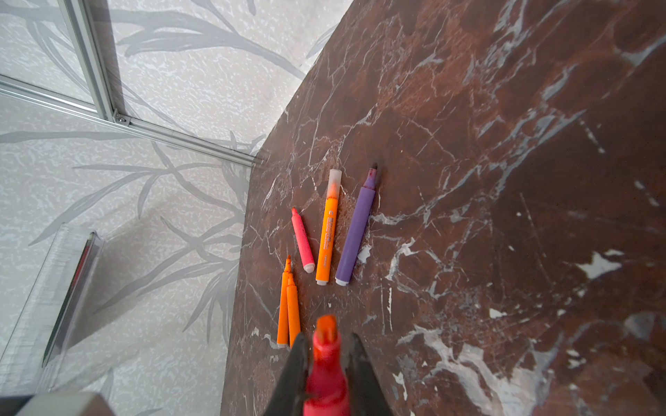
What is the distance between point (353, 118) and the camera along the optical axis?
30.1 cm

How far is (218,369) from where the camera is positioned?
0.65 m

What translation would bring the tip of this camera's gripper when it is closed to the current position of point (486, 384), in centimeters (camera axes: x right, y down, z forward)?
(9.3, 4.2, 3.8)

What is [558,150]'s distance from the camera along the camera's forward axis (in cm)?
12.4

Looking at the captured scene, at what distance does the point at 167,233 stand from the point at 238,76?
44.8 cm

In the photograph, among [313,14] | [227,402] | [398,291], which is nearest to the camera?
[398,291]

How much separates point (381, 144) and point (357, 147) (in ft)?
0.14

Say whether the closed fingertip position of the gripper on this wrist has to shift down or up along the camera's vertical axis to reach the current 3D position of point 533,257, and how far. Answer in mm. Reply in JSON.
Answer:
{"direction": "up", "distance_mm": 27}

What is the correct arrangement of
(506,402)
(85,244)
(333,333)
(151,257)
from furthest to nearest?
(151,257) → (85,244) → (506,402) → (333,333)

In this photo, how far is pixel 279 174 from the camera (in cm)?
51.6

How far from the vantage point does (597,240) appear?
107mm

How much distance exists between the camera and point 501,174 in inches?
5.71

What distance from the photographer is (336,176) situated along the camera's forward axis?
295 millimetres

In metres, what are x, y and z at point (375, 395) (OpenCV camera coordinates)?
(0.013, 0.045, 0.061)

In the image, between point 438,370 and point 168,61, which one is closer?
point 438,370

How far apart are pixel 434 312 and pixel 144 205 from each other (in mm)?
764

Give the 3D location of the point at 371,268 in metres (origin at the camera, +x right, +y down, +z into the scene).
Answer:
(0.045, 0.053, 0.224)

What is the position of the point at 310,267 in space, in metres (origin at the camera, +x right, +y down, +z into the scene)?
(-0.018, 0.071, 0.309)

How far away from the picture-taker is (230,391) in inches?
20.85

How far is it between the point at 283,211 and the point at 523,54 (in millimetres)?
381

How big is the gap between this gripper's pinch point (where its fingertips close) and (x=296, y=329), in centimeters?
24.1

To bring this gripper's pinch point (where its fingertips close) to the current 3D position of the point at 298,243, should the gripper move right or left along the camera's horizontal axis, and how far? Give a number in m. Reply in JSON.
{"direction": "left", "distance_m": 0.036}

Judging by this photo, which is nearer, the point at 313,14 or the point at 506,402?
the point at 506,402

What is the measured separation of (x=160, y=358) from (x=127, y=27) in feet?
2.29

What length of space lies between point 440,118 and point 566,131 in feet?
0.27

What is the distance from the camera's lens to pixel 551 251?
0.12 meters

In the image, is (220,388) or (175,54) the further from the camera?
(220,388)
